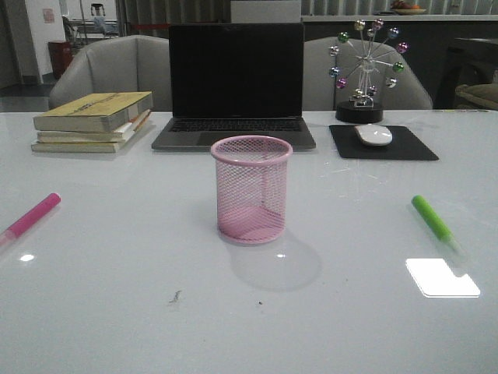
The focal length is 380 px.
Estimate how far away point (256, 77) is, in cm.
86.6
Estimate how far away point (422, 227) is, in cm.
45.3
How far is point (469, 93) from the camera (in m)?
1.65
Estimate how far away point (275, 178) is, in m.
0.40
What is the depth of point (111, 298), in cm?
34.7
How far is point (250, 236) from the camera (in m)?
0.42
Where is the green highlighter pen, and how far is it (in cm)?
(441, 229), 41.5 cm
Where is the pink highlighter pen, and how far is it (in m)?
(54, 199), 0.497 m
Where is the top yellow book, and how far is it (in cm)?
(101, 114), 69.6 cm
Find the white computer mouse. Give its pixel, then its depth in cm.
(369, 135), 70.5 cm
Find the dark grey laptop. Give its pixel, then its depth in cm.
(228, 79), 86.9 cm
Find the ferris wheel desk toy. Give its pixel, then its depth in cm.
(366, 55), 85.6 cm
